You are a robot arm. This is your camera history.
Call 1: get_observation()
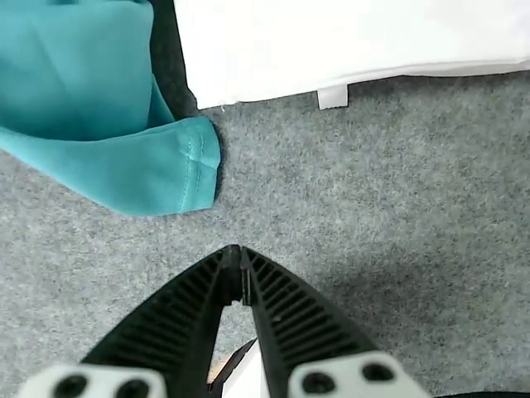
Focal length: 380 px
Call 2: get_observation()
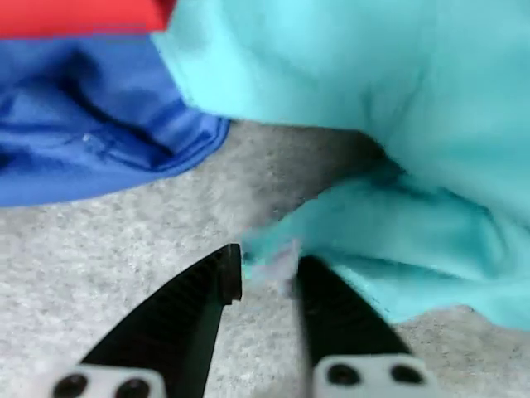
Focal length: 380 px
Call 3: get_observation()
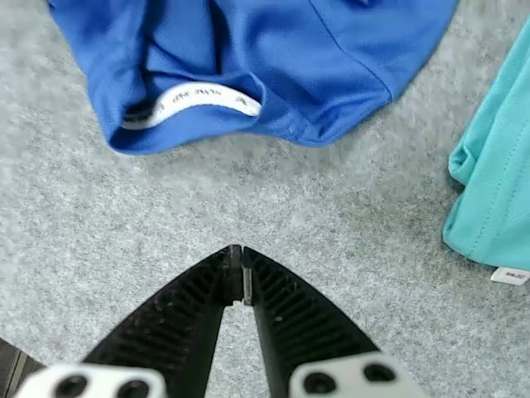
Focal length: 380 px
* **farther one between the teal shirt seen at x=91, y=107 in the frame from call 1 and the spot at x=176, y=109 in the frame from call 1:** The spot at x=176, y=109 in the frame from call 1
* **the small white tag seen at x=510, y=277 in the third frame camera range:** 7.1 in
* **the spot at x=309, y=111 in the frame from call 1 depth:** 7.3 in
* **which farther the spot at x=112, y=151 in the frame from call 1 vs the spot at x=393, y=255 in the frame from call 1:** The spot at x=393, y=255 in the frame from call 1
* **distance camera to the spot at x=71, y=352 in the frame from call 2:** 6.9 in
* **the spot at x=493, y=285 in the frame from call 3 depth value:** 7.2 in
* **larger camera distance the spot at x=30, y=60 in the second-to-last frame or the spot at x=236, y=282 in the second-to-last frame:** The spot at x=236, y=282 in the second-to-last frame
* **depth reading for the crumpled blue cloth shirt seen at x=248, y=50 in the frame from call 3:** 6.8 in
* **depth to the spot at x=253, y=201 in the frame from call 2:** 4.9 in
